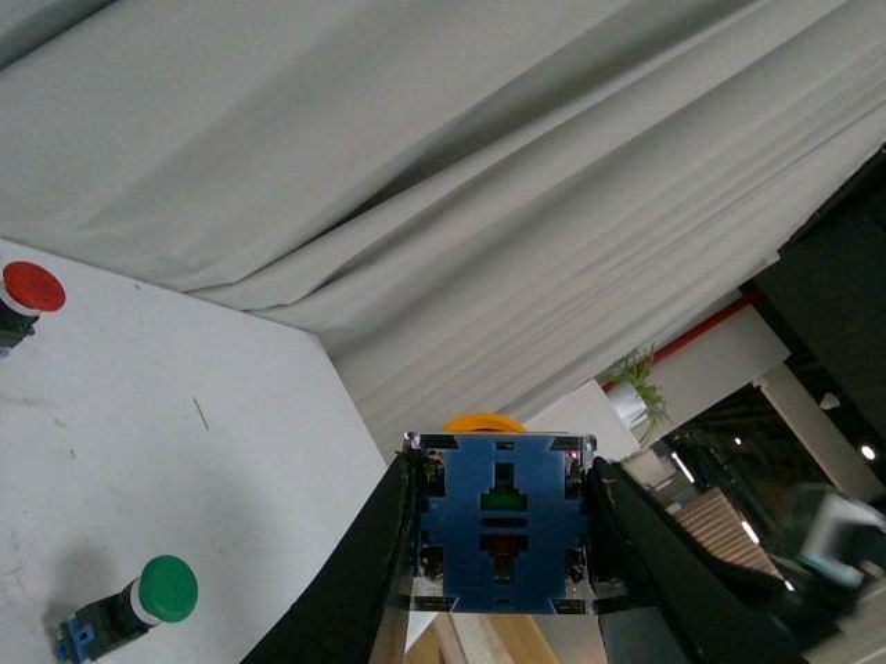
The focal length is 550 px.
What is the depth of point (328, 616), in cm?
6.3
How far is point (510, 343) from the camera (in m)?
1.249
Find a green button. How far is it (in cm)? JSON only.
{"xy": [168, 591], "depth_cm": 31.0}
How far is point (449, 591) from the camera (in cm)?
9.2
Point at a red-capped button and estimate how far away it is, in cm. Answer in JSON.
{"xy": [32, 287], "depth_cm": 34.9}
